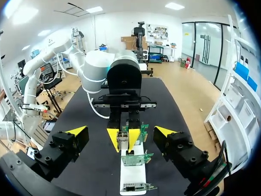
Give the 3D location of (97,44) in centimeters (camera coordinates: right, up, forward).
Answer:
(-129.3, 213.2, 297.8)

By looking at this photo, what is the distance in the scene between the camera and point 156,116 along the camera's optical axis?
41.6 centimetres

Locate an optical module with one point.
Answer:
[122, 137]

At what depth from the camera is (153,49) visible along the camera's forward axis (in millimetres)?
3436

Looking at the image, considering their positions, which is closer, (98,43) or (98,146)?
(98,146)

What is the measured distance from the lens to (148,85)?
64.5cm

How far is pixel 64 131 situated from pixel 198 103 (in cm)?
205.4

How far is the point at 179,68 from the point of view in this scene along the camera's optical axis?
3066 millimetres

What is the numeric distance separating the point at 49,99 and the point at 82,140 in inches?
108.43

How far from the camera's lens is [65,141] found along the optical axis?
55 millimetres

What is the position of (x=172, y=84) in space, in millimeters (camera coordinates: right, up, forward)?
(1033, 315, 2051)

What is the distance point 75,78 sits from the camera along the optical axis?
2.670 m

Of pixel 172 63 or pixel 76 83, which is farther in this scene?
pixel 172 63

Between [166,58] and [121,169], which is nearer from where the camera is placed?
[121,169]

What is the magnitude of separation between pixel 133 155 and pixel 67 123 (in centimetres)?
39.8

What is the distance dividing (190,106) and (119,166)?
66.05 inches

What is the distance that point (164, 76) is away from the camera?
242.0 centimetres

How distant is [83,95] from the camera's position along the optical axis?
0.559 metres
